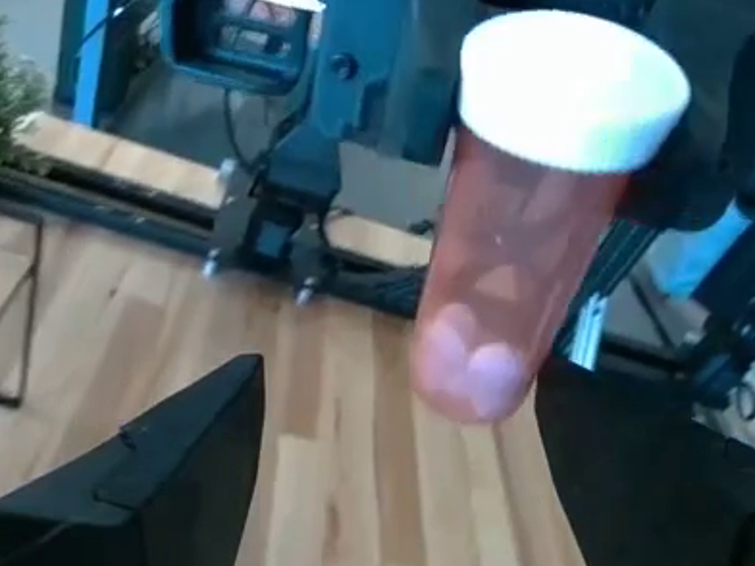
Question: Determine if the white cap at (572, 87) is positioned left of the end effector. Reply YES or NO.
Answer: NO

